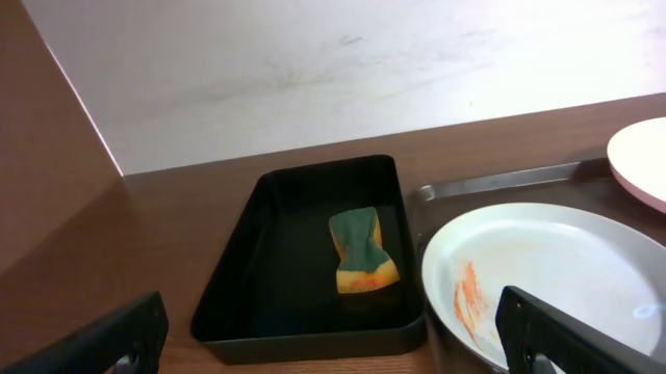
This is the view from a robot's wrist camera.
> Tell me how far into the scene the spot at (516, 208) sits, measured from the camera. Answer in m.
0.340
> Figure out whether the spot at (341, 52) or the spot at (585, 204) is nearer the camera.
spot at (585, 204)
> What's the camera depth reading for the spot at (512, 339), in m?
0.089
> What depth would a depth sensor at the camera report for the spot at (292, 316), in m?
0.306
